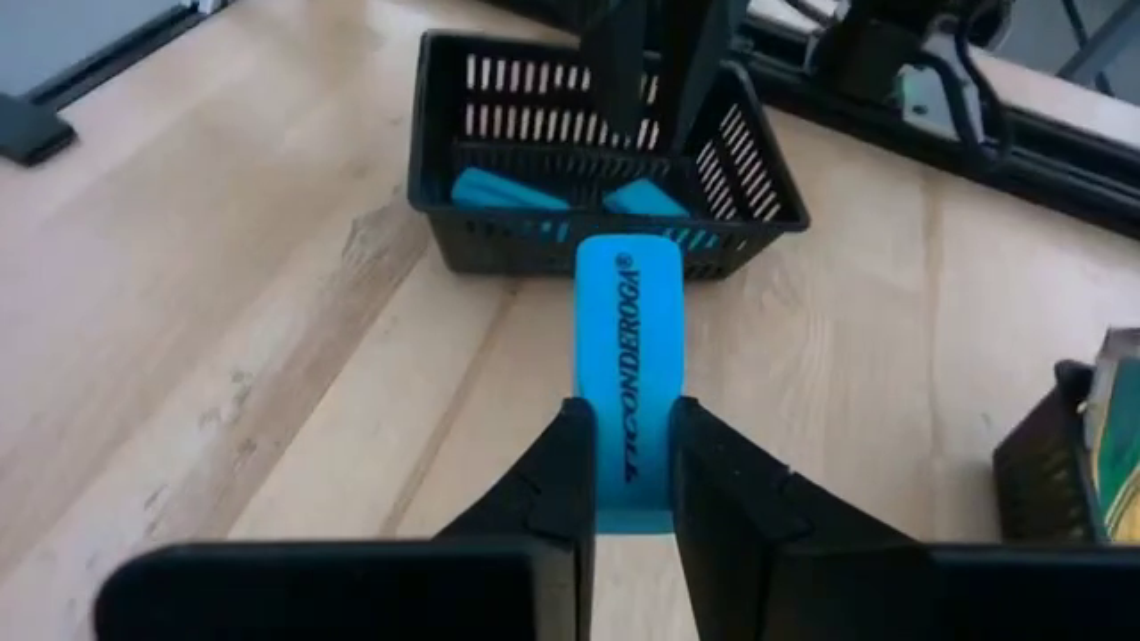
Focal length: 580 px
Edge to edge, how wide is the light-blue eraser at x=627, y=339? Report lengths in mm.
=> Best guess: 19 mm.
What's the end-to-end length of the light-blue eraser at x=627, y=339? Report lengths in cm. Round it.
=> About 6 cm.
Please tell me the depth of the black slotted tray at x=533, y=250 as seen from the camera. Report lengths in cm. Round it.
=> Roughly 24 cm from the viewpoint.
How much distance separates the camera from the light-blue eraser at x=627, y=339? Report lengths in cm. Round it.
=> The camera is 11 cm from the light-blue eraser at x=627, y=339.
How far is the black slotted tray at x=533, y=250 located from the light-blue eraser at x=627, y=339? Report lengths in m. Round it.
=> 0.14 m
